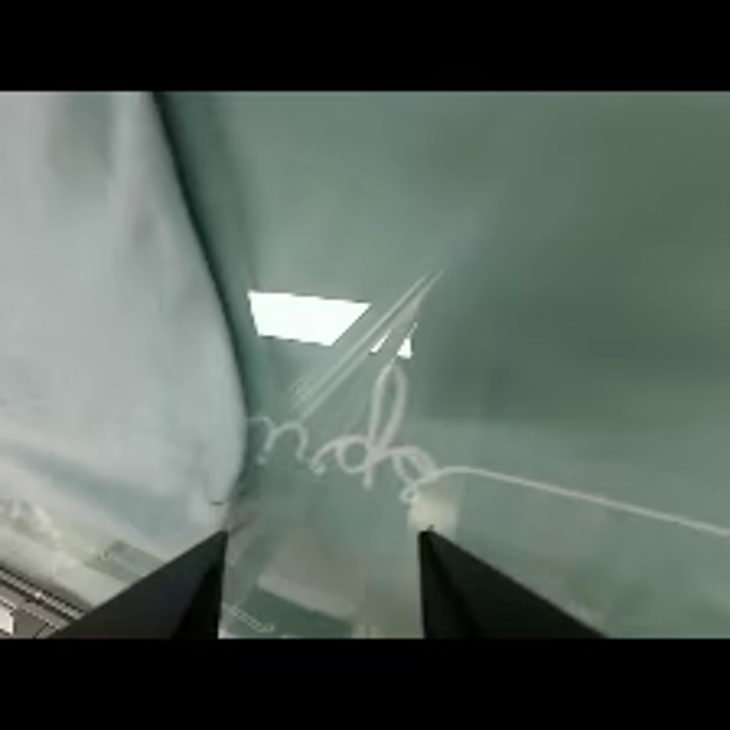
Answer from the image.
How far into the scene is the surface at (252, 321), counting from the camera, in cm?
It's about 19.9 cm away.
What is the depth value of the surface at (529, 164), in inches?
The surface at (529, 164) sits about 5.2 in away.
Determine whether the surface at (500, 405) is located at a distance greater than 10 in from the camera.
No.
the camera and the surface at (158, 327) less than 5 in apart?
No.
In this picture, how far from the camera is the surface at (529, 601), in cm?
14.8 cm.
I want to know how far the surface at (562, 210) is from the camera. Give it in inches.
Somewhere near 5.3 in.
